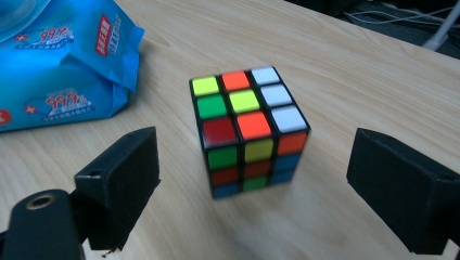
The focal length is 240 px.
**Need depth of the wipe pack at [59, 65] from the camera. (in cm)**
15.6 centimeters

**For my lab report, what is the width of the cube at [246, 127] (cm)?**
5.4 centimeters

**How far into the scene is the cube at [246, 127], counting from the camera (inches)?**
4.6 inches

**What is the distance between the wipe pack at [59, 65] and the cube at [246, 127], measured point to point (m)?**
0.135 meters

